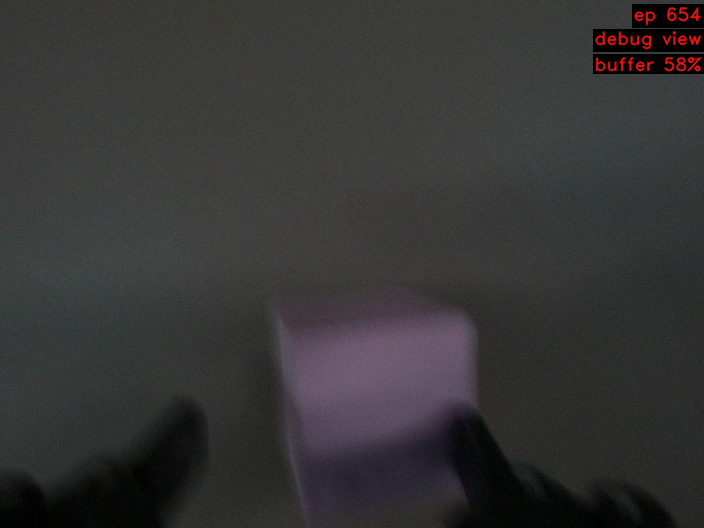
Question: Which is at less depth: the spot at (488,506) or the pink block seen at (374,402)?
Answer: the spot at (488,506)

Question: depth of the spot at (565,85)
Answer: 18.7 cm

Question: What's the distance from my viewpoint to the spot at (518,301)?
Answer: 19.5 cm

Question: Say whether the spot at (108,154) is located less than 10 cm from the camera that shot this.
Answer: no

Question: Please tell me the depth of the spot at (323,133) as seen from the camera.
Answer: 18.9 cm

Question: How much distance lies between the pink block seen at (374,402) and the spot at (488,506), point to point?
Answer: 5.1 cm

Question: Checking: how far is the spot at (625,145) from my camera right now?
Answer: 18.9 cm

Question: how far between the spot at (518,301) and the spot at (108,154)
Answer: 19.7 cm

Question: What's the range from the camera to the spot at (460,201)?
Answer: 19.1 cm

